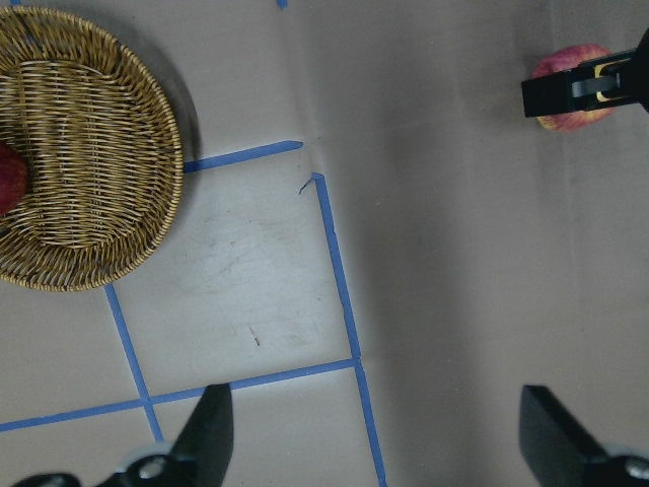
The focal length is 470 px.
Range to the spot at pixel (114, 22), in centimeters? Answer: About 42.0 centimeters
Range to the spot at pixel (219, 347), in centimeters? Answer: About 50.7 centimeters
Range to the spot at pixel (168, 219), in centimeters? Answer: About 43.1 centimeters
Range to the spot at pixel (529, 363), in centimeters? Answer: About 51.8 centimeters
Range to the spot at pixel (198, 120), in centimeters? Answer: About 44.4 centimeters
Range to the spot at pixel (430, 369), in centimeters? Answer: About 51.7 centimeters
